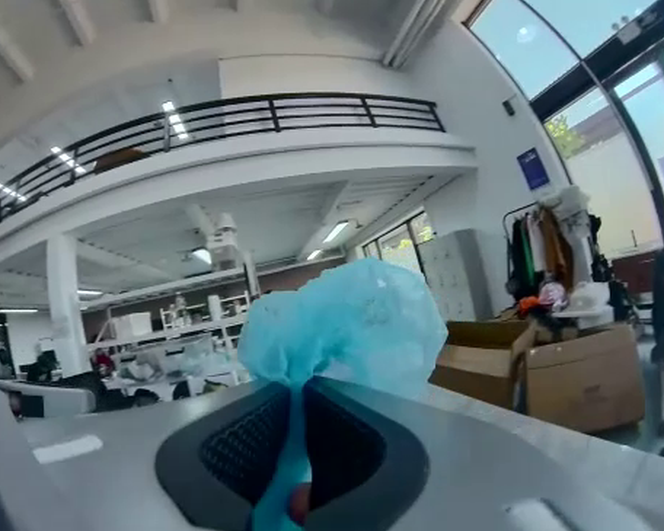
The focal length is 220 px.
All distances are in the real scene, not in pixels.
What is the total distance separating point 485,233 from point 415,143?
163.9 cm

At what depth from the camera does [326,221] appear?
3.823 meters

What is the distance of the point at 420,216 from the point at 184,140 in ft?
13.798

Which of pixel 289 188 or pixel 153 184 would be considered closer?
pixel 153 184

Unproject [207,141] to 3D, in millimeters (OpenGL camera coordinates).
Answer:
(-1323, 1374, -1990)

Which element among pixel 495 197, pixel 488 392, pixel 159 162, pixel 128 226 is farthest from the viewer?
pixel 495 197

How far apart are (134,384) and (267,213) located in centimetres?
275.7

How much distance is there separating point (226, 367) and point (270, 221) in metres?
2.551

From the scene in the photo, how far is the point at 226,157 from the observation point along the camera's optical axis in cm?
173.4

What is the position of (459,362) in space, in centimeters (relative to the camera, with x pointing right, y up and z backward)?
(98.0, -72.7, -150.4)

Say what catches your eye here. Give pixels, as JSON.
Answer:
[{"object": "blue trash", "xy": [344, 326]}]

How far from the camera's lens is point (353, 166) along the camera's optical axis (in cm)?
212.9

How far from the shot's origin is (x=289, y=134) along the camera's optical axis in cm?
189.3

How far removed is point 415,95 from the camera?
3.036 metres

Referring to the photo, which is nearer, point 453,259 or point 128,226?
point 128,226

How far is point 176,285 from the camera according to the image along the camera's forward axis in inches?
62.65

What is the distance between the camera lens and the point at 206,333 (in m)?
1.866

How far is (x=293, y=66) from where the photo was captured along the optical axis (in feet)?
8.308
